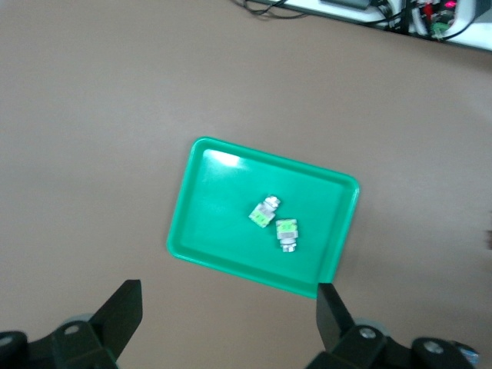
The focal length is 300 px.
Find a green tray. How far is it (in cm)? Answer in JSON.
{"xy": [229, 177], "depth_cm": 61.1}
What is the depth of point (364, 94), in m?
0.585
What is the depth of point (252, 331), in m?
0.625
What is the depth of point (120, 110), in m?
0.618
